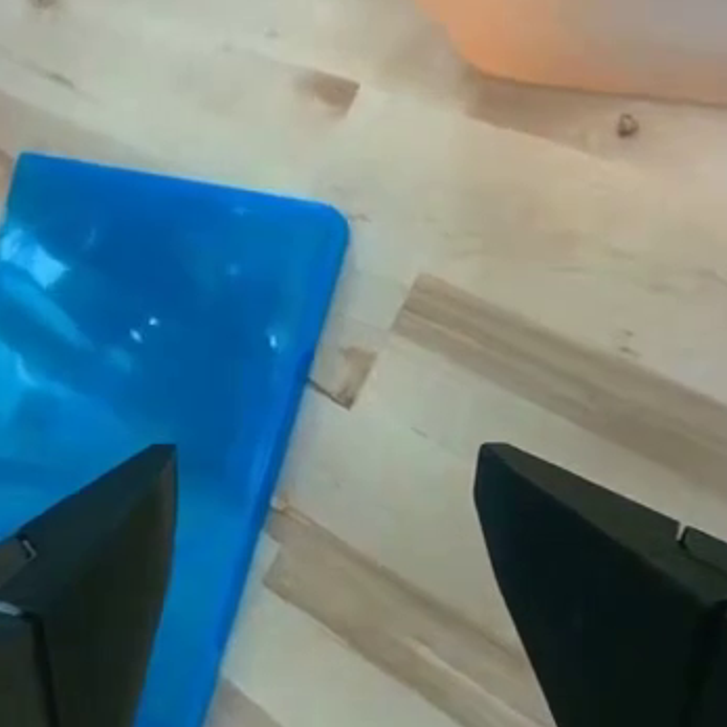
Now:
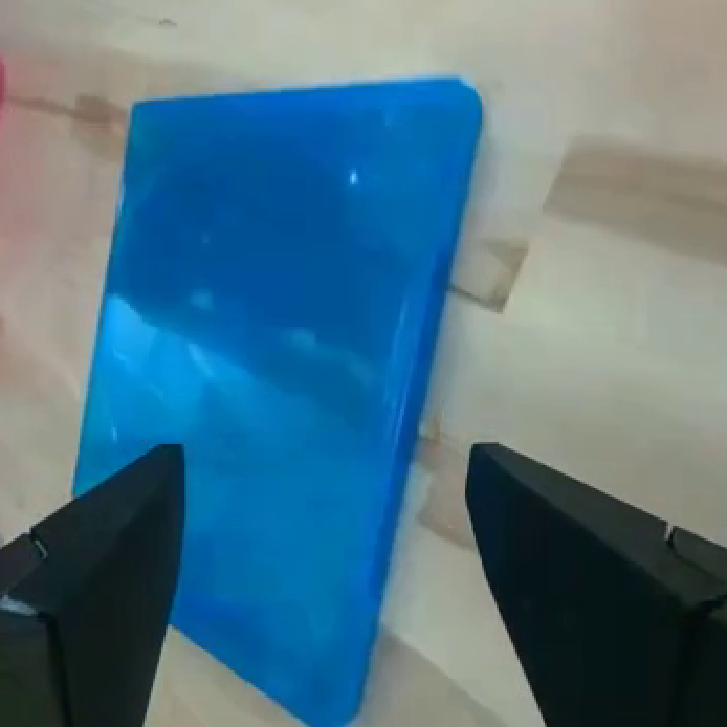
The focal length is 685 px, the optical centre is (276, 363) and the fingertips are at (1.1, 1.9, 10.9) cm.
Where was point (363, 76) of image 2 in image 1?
[247, 183]
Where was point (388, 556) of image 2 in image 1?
[235, 611]
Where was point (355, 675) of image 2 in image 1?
[193, 722]
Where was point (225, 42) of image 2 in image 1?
[119, 116]
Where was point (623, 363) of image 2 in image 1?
[444, 466]
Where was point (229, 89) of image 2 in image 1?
[119, 161]
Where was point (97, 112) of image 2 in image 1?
out of view
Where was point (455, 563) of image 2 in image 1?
[294, 623]
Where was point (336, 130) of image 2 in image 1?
[217, 224]
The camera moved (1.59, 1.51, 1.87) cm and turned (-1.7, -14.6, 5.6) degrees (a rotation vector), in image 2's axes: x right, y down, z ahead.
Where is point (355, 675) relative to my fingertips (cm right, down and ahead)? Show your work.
In image 1: (193, 722)
Lens distortion: small
Corrected for the turn = (193, 722) rotated by (1.7, 14.6, -5.6) degrees = (403, 697)
Disparity in x = 403 − 355 = 48 px
Pixels from centre = 403 − 276 = 127 px
Depth = (focal length × move right − pixels from centre × move ahead) ÷ disparity = (685 × 1.59 − 127 × 1.87) ÷ 48 = (1089.15 − 237.49) ÷ 48 = 851.66 ÷ 48 = 17.7 cm
Right of the camera = (x − centre x) × depth ÷ focal length = (355 − 276) × 17.7 ÷ 685 = 2.0 cm
Down from the camera = (y − centre y) × depth ÷ focal length = (675 − 363) × 17.7 ÷ 685 = 8.1 cm
From the fingertips = (right, down, depth) − fingertips = (2.0, 8.1, 17.7) − (1.1, 1.9, 10.9) = (0.9, 6.2, 6.8) cm
If I closed now, would that point be between the fingertips? no
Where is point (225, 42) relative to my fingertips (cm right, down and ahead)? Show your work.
In image 1: (119, 116)
Lens distortion: small
Corrected for the turn = (119, 116) rotated by (1.7, 14.6, -5.6) degrees = (272, 108)
Disparity in y = 108 − 42 = 66 px
Pixels from centre = 108 − 363 = -255 px
Depth = (focal length × move down − pixels from centre × move ahead) ÷ disparity = (685 × 1.51 − (-255) × 1.87) ÷ 66 = (1034.35 − (-476.85)) ÷ 66 = 1511.2 ÷ 66 = 22.9 cm
Right of the camera = (x − centre x) × depth ÷ focal length = (225 − 276) × 22.9 ÷ 685 = -1.7 cm
Down from the camera = (y − centre y) × depth ÷ focal length = (42 − 363) × 22.9 ÷ 685 = -10.7 cm
From the fingertips = (right, down, depth) − fingertips = (-1.7, -10.7, 22.9) − (1.1, 1.9, 10.9) = (-2.8, -12.6, 12.0) cm
If I closed now, would that point be between the fingertips? no
